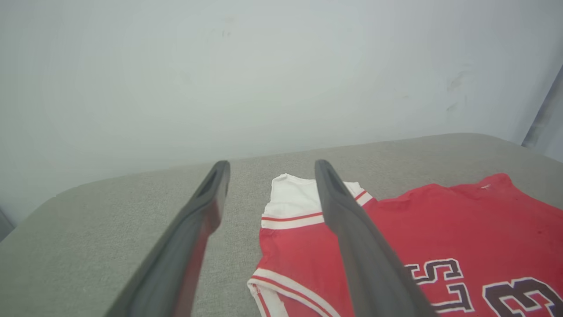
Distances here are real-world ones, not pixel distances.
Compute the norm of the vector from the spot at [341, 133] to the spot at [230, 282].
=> About 559 millimetres
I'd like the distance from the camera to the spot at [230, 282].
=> About 224 millimetres
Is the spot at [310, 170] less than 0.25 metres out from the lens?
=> No
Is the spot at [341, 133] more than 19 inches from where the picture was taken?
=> Yes
